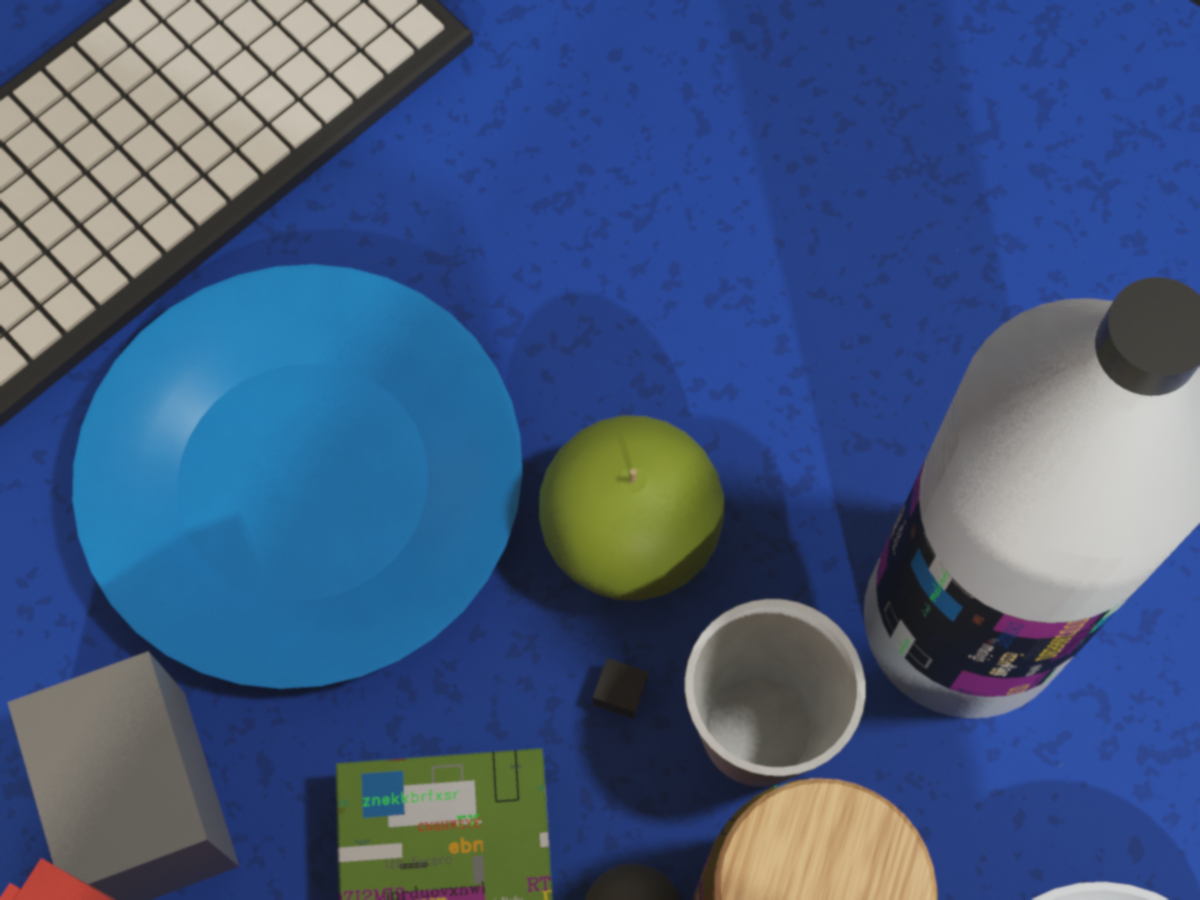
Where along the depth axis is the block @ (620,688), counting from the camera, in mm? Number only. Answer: 818
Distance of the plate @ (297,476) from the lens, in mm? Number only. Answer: 861
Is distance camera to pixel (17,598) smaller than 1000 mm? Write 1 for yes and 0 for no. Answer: 1
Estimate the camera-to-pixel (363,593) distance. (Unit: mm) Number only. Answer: 841
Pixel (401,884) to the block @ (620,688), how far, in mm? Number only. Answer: 120
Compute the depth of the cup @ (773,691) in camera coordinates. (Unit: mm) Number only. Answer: 828
